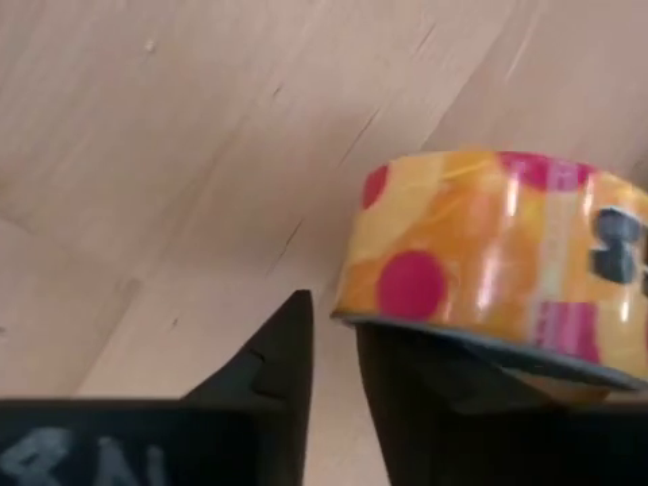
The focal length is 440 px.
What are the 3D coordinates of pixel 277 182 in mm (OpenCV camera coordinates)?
(-13, -16, 118)

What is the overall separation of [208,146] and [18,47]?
0.045 m

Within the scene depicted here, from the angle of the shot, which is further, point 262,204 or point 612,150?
point 612,150

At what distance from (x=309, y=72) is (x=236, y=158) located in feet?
0.094

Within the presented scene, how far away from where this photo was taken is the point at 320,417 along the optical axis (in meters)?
0.152

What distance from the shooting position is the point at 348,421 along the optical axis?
15.7cm

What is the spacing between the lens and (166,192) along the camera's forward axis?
109 millimetres

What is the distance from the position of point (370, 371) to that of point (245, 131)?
65 mm

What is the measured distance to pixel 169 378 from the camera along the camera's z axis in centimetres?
12.7

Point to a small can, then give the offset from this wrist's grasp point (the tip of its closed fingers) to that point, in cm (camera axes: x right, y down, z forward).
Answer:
[502, 263], offset (2.8, -1.5, -3.7)

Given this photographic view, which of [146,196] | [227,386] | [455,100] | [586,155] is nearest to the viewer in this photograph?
[227,386]

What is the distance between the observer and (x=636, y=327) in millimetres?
77

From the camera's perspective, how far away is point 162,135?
104 millimetres

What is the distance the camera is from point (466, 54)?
0.408ft

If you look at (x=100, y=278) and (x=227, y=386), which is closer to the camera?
(x=227, y=386)

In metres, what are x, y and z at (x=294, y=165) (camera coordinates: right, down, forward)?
(-0.008, -0.021, 0.118)

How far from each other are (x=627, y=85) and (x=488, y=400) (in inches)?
5.25

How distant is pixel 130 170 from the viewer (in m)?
0.104
